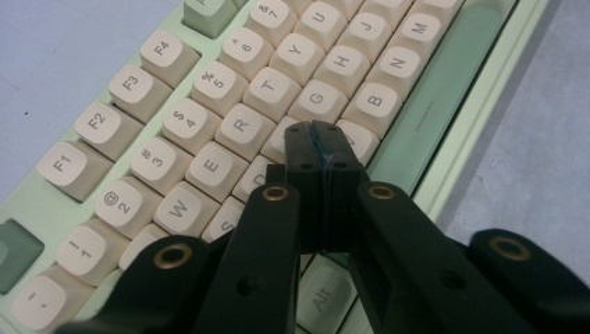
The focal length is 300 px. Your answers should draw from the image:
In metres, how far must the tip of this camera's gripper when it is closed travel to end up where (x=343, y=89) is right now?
0.03

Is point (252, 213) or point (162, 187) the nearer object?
point (252, 213)

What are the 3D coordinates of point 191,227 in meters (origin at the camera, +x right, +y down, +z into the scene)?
(-0.036, 0.021, 0.103)

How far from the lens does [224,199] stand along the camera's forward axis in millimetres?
108

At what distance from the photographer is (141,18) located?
182mm

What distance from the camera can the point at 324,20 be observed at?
125 mm

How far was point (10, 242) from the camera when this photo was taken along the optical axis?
10.3 centimetres

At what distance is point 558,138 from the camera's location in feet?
0.42

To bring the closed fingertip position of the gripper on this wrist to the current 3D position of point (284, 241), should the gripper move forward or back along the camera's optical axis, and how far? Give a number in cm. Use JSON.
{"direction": "back", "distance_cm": 4.6}

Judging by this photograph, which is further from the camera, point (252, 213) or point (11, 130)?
point (11, 130)

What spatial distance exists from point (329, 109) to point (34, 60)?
0.19 meters

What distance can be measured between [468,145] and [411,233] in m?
0.07

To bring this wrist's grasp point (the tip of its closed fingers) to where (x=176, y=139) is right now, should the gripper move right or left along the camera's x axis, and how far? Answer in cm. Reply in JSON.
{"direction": "left", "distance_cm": 5.0}

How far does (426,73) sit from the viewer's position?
0.385ft

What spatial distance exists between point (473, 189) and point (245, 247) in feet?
0.35

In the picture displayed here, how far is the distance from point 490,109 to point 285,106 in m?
0.08

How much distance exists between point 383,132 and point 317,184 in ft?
0.14

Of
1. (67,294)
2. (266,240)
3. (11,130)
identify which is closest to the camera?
(266,240)

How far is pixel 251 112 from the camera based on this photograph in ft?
0.38

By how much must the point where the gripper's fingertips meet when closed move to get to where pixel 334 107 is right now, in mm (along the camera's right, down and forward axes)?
(10, -18, 5)

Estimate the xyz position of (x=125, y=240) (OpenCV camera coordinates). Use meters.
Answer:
(-0.061, 0.026, 0.107)

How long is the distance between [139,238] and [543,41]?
0.20 metres

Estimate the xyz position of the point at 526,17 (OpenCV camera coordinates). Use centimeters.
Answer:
(9.7, -6.3, 12.6)

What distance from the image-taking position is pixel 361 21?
123 millimetres

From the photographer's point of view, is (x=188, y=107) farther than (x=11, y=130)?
No

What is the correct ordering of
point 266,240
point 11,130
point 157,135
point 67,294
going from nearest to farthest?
point 266,240, point 67,294, point 157,135, point 11,130

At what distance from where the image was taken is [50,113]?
16.6cm
